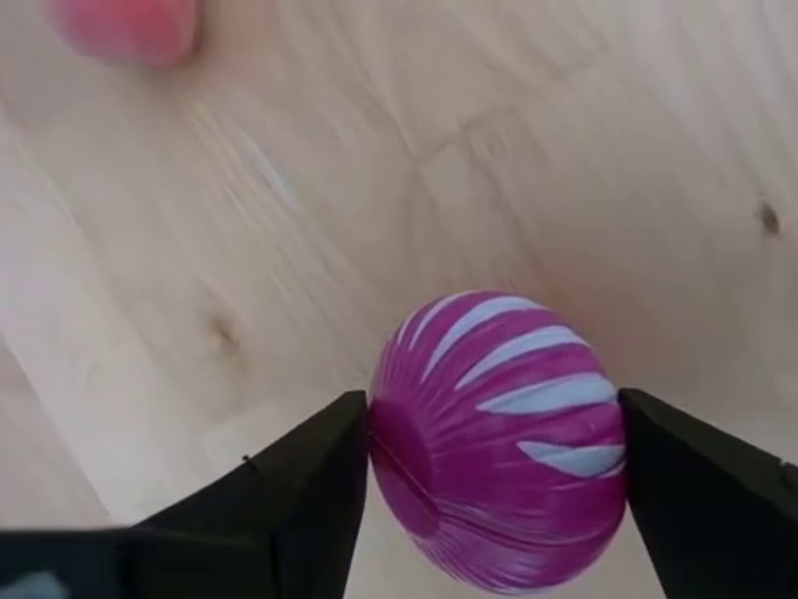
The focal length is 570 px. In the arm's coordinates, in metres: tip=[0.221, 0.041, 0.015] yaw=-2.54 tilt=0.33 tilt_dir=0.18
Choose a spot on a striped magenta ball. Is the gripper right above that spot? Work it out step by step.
Striped magenta ball: pixel (500, 442)
Where the gripper would land: (489, 413)
Offset right in the picture ≈ 0.006 m
Offset up in the picture ≈ 0.005 m (measured parallel to the ground, though from here the point appears below the landing spot)
Picture right, in the arm's axes = (cos(yaw), sin(yaw)) = (cos(-2.54), sin(-2.54)) = (-0.824, -0.566)
Picture up, in the arm's axes = (-sin(yaw), cos(yaw)) = (0.566, -0.824)
Move = offset right × picture right + offset up × picture up = 0.006 × (-0.824, -0.566) + 0.005 × (0.566, -0.824) = (-0.002, -0.008) m
Goal = tip + move = (0.221, 0.041) + (-0.002, -0.008) = (0.219, 0.033) m
Length of the move = √((-0.002)² + (-0.008)²) = 0.008 m
Lined up (within 0.02 m)? 0.008 < 0.02, so yes
